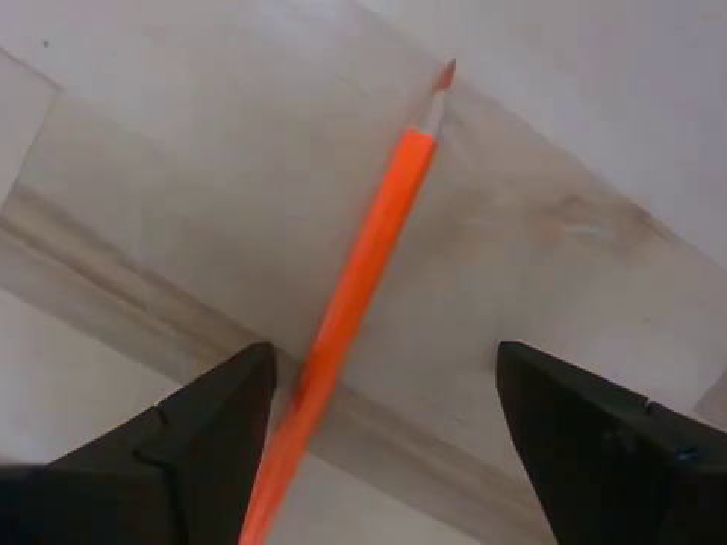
Query: How far does point (103,342) lie from the point of view of this shot?
Result: 0.102 m
Query: Find the distance between point (320,279) and the camera.
Result: 0.103 m
Query: How far into the scene is point (338,202), counting from the camera?
Result: 0.100 m
